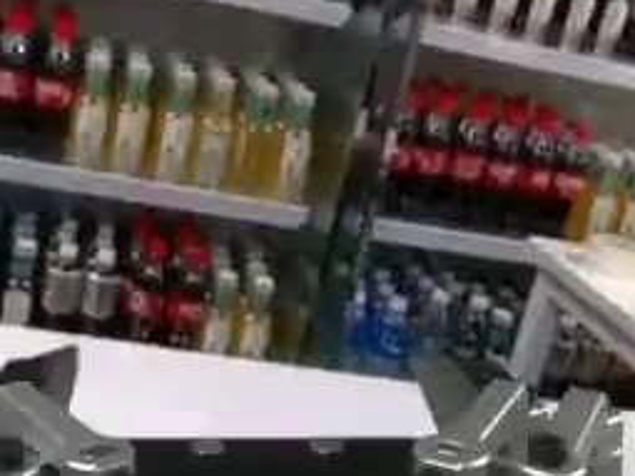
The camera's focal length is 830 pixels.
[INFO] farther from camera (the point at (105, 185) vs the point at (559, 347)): the point at (559, 347)
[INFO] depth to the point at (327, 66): 1.52 m
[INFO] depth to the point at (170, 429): 0.57 m
